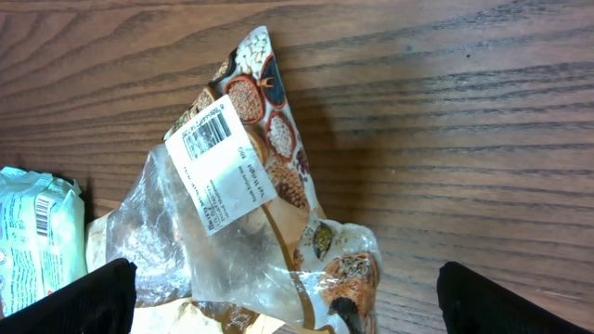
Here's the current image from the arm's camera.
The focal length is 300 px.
Q1. Quick one: fingertip distance to the barcode at (209,134)?
(a) 4 cm
(b) 7 cm
A1. b

Q2. Along the gripper's pointing direction, how far is the fingertip plane from the packet at (42,208)?
(a) 97 cm
(b) 9 cm
(c) 44 cm
(d) 20 cm
A2. b

Q3. Is the gripper currently to the right of the packet at (42,208), so that it must move left?
(a) No
(b) Yes
A3. b

